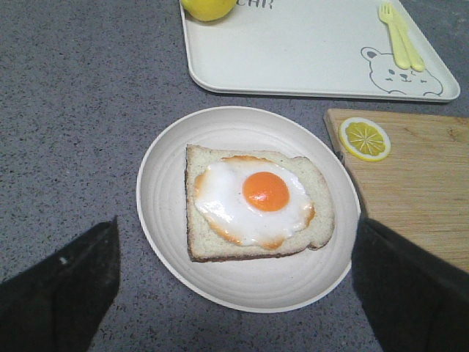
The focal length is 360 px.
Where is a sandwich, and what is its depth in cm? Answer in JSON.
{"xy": [253, 202], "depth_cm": 30.7}
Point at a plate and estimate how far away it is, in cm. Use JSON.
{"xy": [168, 183], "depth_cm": 32.4}
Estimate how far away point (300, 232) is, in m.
0.308
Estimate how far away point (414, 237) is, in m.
0.334
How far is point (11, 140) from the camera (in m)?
0.318
